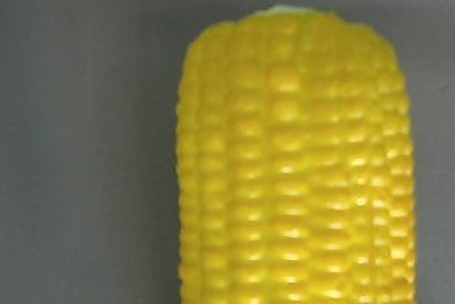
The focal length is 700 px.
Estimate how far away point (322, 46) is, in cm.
13.7
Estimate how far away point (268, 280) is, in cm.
13.3
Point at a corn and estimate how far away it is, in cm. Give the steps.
Location: (297, 142)
Endpoints: (181, 261), (413, 258)
Apparent size = √((413 − 181)² + (261 − 258)²) = 232 px
Physical size ≈ 4.8 cm
Depth = focal length × physical size ÷ apparent size = 700 × 4.8 ÷ 232 = 14.5 cm
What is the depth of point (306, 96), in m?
0.134
